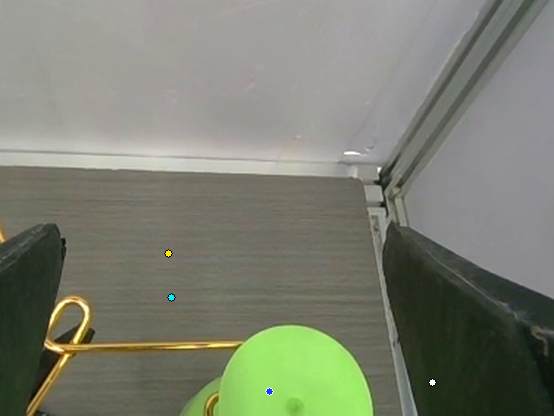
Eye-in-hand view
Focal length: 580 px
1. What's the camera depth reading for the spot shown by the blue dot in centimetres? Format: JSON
{"value_cm": 27.9}
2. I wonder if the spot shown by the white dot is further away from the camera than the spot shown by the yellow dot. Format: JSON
{"value": false}
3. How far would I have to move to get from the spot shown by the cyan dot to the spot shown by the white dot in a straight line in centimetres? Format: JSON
{"value_cm": 48.3}
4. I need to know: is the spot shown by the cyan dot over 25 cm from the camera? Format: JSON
{"value": true}
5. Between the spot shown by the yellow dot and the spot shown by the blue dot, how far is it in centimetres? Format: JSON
{"value_cm": 34.1}
